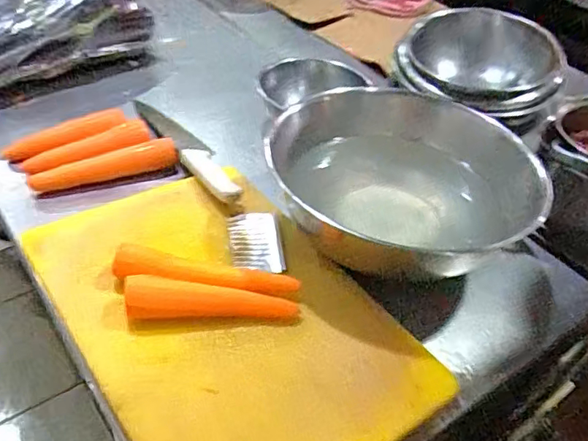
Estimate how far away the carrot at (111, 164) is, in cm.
73.0
